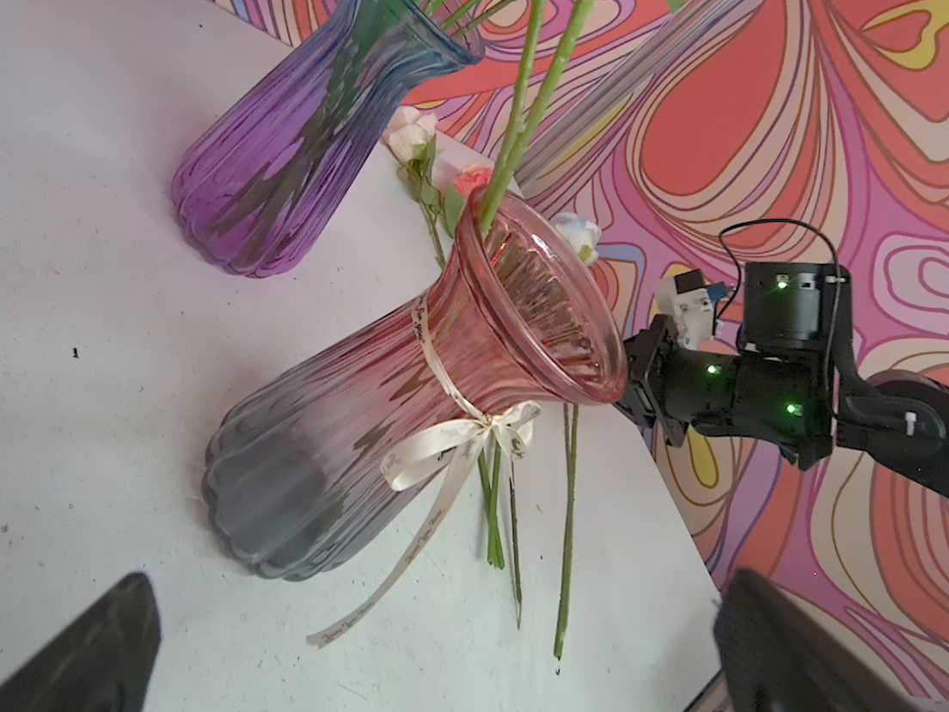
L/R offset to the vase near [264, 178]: left 107 mm
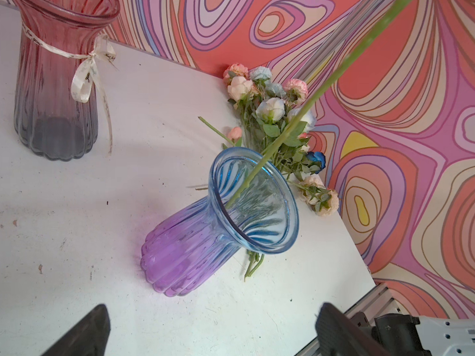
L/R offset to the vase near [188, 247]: left 25 mm
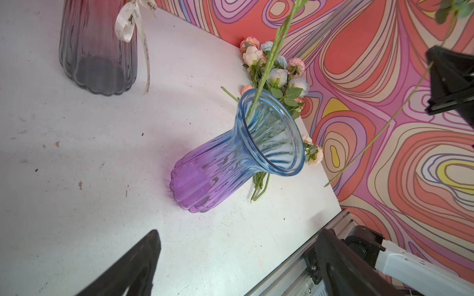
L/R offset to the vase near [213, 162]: left 31 mm
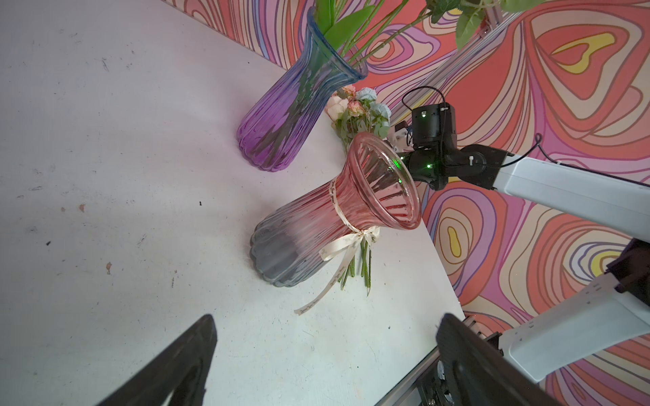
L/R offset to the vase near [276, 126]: left 72 mm
